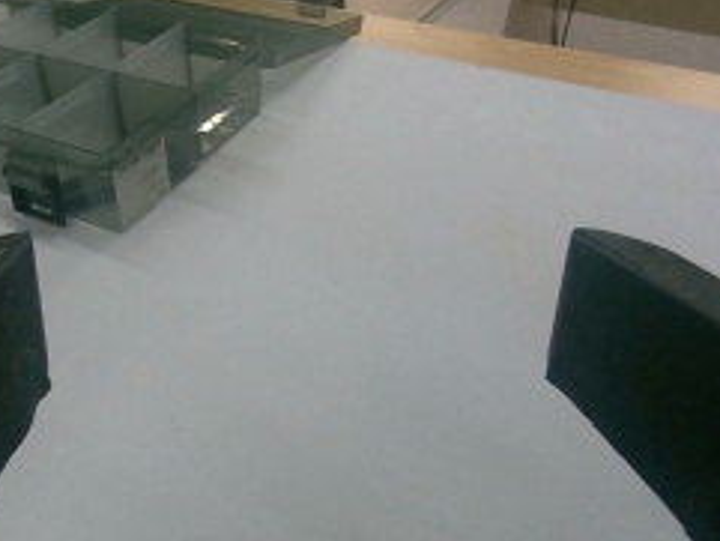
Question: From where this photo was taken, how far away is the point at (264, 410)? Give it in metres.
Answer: Roughly 0.208 metres from the viewpoint.

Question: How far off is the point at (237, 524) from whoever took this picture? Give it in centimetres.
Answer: About 17.8 centimetres.

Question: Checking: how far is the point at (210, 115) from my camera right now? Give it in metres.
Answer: 0.294 metres.

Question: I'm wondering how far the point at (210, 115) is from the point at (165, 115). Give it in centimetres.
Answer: Looks like 2.8 centimetres.

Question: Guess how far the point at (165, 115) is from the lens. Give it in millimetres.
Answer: I'd estimate 270 millimetres.

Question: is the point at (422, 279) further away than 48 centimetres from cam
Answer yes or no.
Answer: No.

